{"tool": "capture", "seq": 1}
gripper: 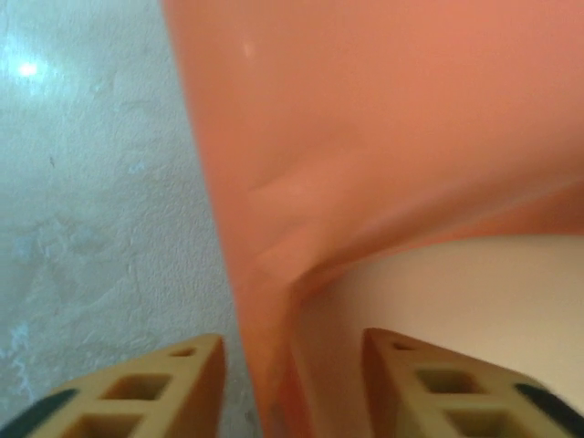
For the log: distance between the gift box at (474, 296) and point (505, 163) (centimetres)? 4.8 cm.
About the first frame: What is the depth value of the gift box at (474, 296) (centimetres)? 11.2 cm.
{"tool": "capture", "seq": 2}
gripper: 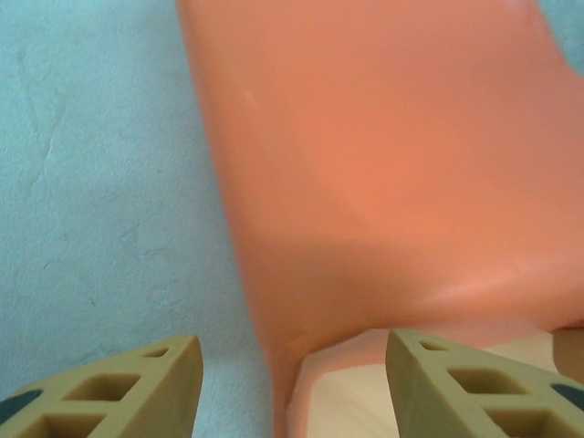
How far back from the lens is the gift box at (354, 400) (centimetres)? 16.3 cm.
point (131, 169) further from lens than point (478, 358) Yes.
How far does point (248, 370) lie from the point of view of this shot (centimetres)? 16.1 cm.
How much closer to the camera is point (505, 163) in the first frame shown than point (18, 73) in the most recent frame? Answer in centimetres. 5.9 cm.
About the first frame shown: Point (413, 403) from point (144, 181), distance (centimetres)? 10.3 cm.
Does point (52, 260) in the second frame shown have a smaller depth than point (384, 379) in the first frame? No.
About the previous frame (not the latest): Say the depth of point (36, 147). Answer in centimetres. 12.3 cm.
